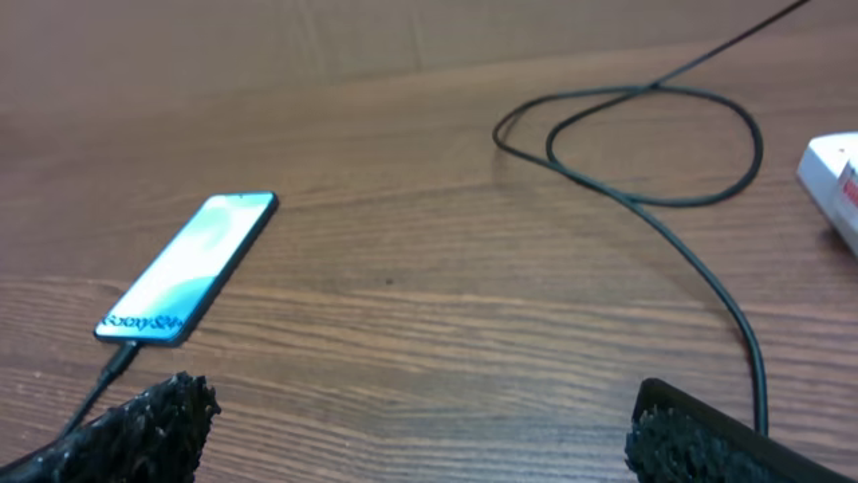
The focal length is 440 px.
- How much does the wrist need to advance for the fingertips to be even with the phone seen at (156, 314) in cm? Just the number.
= 17.7
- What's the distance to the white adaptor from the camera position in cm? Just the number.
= 25.5
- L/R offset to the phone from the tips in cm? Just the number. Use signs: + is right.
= -18.7
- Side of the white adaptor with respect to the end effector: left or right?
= right
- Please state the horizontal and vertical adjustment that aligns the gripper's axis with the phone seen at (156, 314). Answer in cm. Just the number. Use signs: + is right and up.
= (-18.7, -10.0)
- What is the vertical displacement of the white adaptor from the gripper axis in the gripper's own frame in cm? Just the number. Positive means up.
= +0.7
